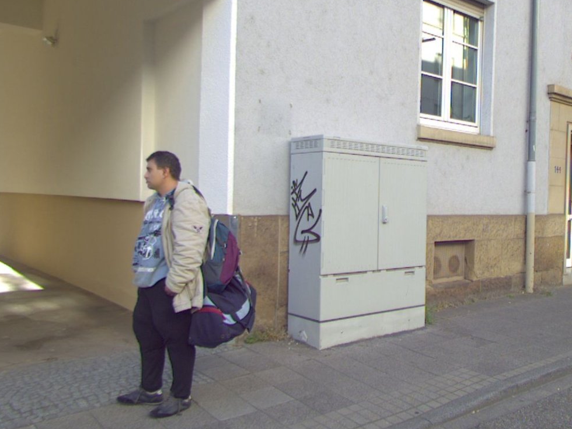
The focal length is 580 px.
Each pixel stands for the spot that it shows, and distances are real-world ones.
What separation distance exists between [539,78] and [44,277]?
764cm

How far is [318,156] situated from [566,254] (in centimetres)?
694

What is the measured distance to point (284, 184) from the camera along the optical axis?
5.57 metres

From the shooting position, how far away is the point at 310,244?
529 centimetres

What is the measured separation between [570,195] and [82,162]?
8.09m

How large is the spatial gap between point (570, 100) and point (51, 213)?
27.0 ft

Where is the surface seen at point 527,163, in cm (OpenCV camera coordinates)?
(345, -70, 788)

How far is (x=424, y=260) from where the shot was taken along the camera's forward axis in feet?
19.3

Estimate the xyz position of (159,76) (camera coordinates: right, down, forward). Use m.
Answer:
(-1.31, -1.41, 6.41)

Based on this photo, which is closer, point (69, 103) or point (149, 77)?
point (149, 77)

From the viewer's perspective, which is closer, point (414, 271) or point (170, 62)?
point (414, 271)

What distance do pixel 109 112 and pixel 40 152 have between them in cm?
303

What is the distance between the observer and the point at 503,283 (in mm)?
7625

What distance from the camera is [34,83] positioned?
32.7 ft

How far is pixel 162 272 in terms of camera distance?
367 centimetres

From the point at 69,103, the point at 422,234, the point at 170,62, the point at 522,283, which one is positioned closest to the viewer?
the point at 170,62

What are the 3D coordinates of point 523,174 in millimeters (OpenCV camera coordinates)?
(3389, -552, 7849)

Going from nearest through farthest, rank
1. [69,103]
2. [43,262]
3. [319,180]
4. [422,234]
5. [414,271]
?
1. [319,180]
2. [414,271]
3. [422,234]
4. [69,103]
5. [43,262]

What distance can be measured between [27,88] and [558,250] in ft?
29.6

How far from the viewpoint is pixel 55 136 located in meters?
9.10

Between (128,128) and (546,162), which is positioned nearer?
(128,128)

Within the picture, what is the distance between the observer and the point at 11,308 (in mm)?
6824

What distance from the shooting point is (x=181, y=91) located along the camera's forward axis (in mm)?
5976
